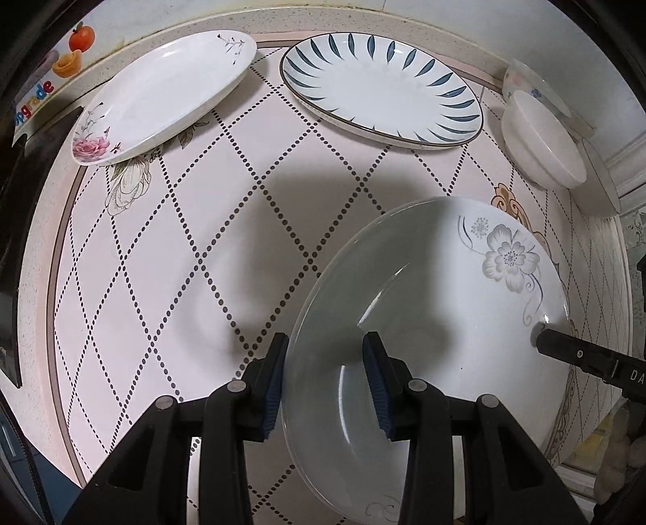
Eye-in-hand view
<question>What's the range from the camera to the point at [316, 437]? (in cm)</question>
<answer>10.0</answer>
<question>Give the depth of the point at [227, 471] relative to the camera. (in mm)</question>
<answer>42</answer>
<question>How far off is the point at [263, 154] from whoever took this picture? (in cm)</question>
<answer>15.3</answer>
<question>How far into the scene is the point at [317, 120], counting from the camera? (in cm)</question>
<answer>16.3</answer>
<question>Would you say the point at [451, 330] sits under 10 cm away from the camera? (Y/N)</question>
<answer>N</answer>
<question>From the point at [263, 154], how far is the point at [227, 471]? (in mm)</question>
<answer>172</answer>
